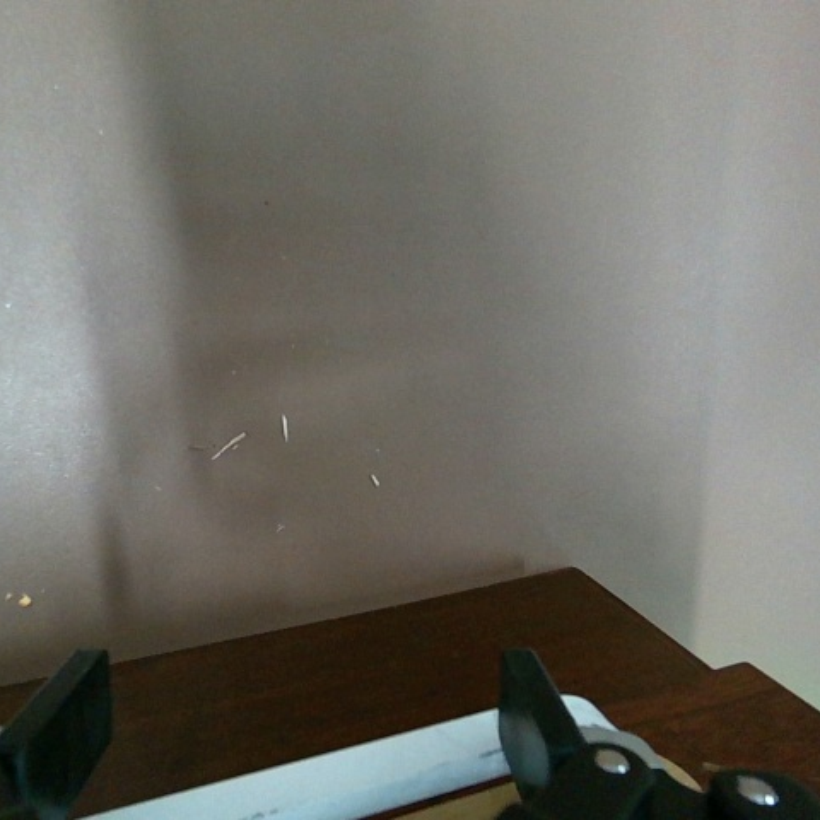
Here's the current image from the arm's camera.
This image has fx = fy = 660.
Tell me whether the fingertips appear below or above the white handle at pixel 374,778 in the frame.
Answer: The fingertips appear above the white handle at pixel 374,778 in the frame.
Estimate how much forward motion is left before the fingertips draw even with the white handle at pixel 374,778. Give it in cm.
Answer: The fingertips would draw level with the white handle at pixel 374,778 after a forward move of 1.8 cm.
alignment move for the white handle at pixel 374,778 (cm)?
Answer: Depth aside, aligning with the white handle at pixel 374,778 needs a move of 1.9 cm right and 4.2 cm down.
